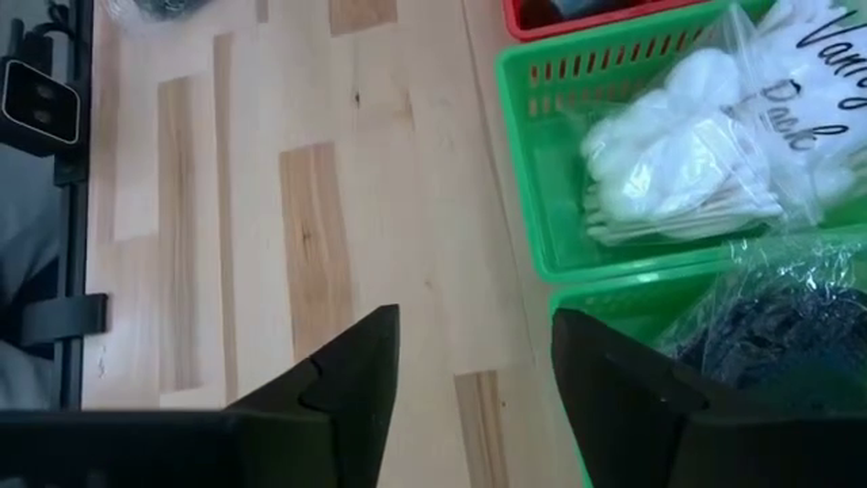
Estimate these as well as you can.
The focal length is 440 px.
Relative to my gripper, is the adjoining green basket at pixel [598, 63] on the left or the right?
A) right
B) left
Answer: A
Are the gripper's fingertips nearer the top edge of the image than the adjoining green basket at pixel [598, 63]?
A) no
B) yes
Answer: A
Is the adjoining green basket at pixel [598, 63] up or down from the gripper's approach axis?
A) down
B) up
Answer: B
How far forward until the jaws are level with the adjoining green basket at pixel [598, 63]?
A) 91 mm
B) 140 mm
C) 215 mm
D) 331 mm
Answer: B
